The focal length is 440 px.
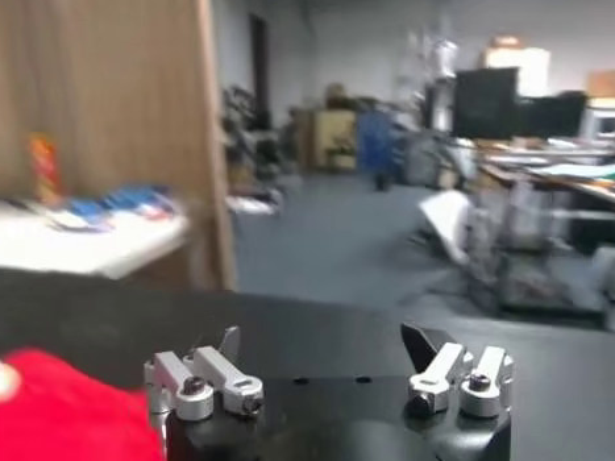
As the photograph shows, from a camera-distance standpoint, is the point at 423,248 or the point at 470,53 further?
the point at 470,53

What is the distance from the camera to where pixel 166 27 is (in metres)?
1.39

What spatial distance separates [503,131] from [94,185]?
66.36 inches

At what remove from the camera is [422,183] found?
5963 millimetres

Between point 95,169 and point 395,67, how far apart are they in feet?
19.75

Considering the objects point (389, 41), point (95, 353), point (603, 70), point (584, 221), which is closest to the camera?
point (95, 353)

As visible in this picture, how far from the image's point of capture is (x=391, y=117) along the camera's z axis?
6882mm

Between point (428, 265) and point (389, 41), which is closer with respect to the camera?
point (428, 265)

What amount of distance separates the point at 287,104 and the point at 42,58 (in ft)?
18.86

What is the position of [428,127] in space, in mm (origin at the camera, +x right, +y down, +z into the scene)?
(800, -682, 2877)

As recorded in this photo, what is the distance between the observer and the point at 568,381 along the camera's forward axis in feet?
1.43

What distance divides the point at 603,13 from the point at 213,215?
21.799 ft

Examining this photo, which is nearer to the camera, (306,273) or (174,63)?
(174,63)

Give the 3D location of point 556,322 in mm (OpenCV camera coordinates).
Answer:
(1245, 458, 2168)

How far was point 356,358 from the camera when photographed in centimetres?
48.3

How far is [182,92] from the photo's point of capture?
145.4cm

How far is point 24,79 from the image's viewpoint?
145.3cm

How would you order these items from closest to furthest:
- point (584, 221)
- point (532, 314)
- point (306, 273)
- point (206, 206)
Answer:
point (206, 206)
point (532, 314)
point (306, 273)
point (584, 221)

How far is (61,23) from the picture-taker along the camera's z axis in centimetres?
139.1

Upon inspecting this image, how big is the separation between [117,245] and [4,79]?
94.3 centimetres

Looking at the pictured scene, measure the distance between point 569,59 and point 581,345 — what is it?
6.77 metres

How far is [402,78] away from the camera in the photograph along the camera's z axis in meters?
6.70

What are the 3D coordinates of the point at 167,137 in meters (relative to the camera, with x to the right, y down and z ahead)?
(-0.485, -0.322, 1.498)
